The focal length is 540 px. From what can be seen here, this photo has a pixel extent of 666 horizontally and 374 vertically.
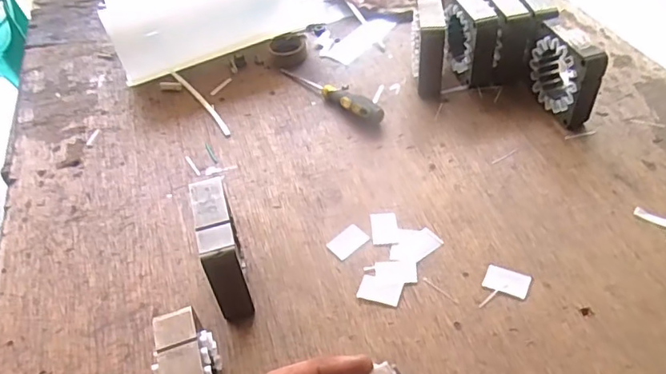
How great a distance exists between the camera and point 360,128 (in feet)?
1.72

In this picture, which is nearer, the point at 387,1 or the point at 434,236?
the point at 434,236

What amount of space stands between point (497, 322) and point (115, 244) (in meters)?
0.30

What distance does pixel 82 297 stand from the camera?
0.41 meters

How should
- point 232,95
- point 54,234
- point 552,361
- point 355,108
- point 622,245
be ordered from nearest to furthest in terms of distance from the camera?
point 552,361 → point 622,245 → point 54,234 → point 355,108 → point 232,95

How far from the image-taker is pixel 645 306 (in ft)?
1.22

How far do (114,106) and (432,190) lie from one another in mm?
346

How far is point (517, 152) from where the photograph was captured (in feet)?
1.58

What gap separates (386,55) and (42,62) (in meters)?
0.41

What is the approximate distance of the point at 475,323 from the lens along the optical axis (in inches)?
14.63

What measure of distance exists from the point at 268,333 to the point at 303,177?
0.499 ft

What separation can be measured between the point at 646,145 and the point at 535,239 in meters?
0.15

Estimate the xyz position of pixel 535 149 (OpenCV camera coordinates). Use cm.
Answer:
(18.1, -3.4, 48.4)

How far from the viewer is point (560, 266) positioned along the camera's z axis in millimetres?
397

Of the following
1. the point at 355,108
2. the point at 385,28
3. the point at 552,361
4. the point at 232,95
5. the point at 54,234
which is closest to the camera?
the point at 552,361

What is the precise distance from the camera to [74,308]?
404mm

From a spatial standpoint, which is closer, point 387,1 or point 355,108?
point 355,108

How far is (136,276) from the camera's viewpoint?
421 millimetres

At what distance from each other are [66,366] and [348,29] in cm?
45.6

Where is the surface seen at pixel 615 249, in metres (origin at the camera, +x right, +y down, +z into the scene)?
(0.211, 0.047, 0.404)

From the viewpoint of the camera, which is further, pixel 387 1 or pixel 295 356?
pixel 387 1

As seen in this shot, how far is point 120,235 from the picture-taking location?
0.45m

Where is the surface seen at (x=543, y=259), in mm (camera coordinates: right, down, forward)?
(156, 54, 402)
